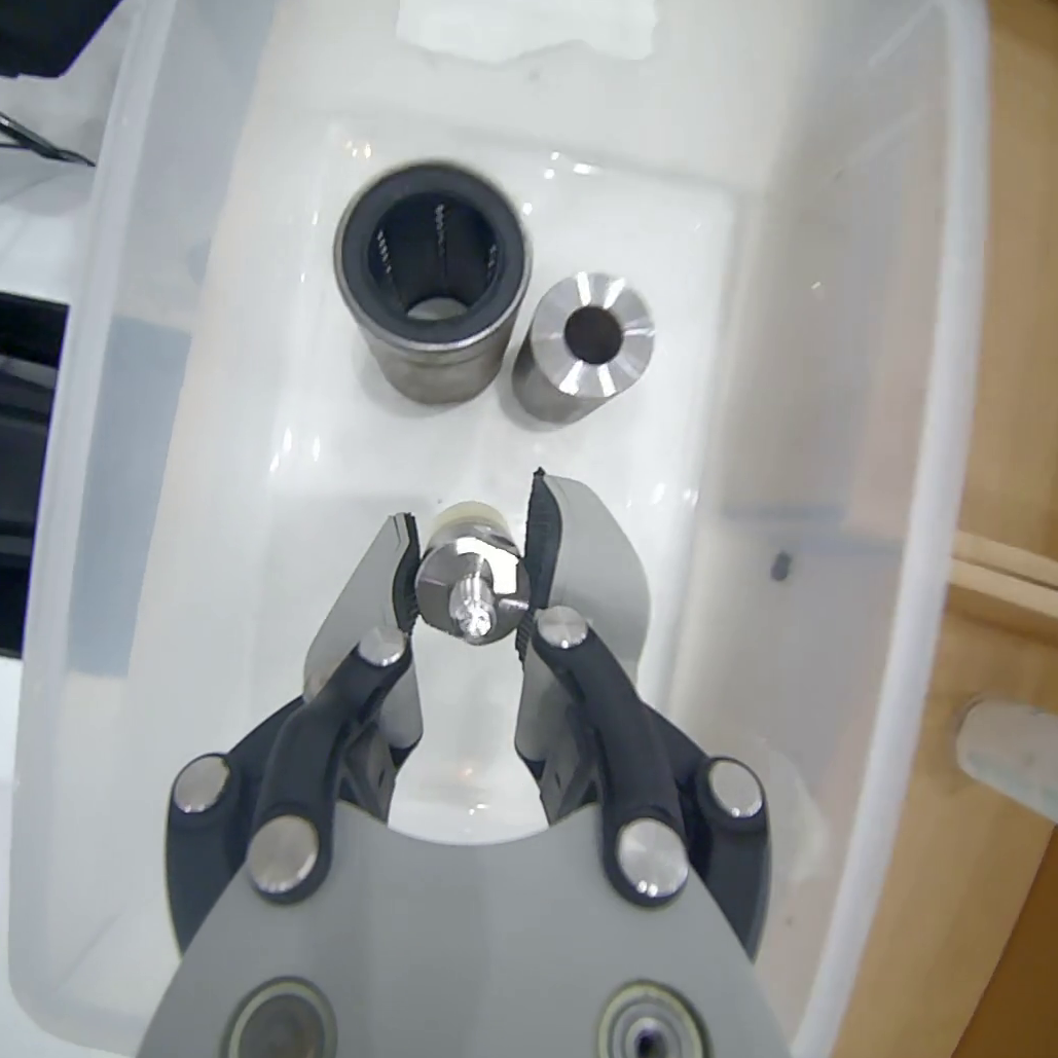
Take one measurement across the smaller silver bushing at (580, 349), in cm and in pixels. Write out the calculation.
Physical size: about 3.7 cm
Opposite edges: (547, 292), (609, 399)
Size in pixels = sqrt((609 - 547)^2 + (399 - 292)^2) = 124 px
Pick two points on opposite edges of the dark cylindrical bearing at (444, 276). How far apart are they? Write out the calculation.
Physical size: about 5.0 cm
Opposite edges: (357, 324), (525, 234)
Size in pixels = sqrt((525 - 357)^2 + (324 - 234)^2) = 191 px
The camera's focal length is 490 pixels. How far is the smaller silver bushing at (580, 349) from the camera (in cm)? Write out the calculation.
Distance from the camera = focal length * physical size / size in pixels = 490 * 3.7 / 124 = 14.6 cm
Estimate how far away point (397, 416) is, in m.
0.197
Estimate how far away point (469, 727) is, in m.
0.204
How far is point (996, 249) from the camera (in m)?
0.200
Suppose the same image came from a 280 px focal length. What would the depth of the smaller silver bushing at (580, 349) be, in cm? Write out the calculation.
Distance from the camera = focal length * physical size / size in pixels = 280 * 3.7 / 124 = 8.4 cm
